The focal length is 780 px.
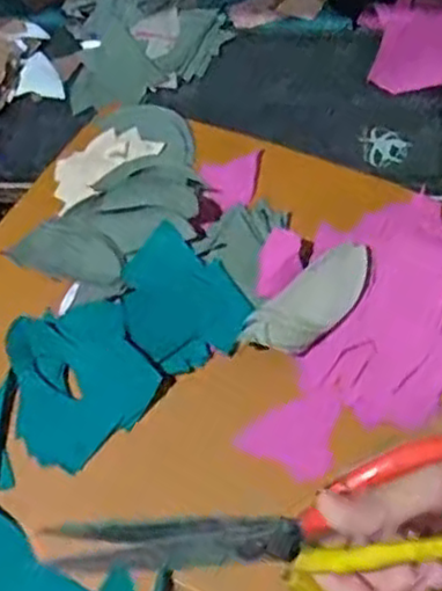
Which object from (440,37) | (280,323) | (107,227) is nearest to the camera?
(280,323)

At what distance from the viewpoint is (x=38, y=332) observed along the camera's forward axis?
2.126ft

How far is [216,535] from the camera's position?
1.115ft

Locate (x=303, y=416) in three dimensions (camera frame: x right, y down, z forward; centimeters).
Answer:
(6.3, 9.0, 60.2)

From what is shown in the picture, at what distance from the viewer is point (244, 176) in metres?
0.74

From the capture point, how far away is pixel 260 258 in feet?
2.15

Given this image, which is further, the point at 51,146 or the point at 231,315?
the point at 51,146

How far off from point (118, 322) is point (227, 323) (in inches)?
3.42

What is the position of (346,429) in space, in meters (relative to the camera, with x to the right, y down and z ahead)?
(0.094, 0.098, 0.594)

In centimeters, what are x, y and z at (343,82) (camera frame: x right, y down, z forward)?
(15.2, -26.5, 94.1)

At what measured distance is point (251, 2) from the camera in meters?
1.05

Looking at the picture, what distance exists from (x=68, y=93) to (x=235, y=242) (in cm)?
38.5

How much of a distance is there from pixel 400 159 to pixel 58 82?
42.4cm

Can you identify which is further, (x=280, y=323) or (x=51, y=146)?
(x=51, y=146)

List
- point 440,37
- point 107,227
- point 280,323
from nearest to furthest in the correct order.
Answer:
point 280,323 → point 107,227 → point 440,37

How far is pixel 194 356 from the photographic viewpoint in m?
0.63

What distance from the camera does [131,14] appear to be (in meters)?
0.96

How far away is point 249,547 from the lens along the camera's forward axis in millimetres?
346

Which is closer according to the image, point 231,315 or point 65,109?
point 231,315

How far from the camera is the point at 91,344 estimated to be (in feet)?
2.10

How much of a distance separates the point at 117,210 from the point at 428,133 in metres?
0.40

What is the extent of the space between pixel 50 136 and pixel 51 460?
1.454 ft

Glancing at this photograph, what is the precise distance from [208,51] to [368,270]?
0.45 m
